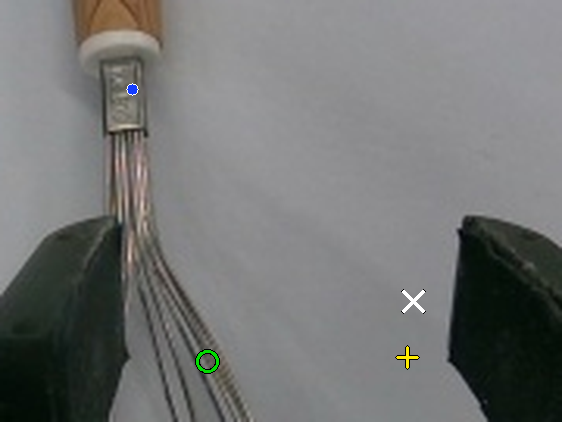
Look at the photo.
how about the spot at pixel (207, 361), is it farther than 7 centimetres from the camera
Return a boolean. true
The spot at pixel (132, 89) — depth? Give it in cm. 16.3 centimetres
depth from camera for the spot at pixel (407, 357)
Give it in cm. 16.9 centimetres
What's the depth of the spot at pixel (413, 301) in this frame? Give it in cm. 17.4 centimetres
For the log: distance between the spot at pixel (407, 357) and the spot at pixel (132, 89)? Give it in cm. 9.4 centimetres
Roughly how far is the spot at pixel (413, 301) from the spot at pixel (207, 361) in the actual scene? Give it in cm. 5.5 centimetres
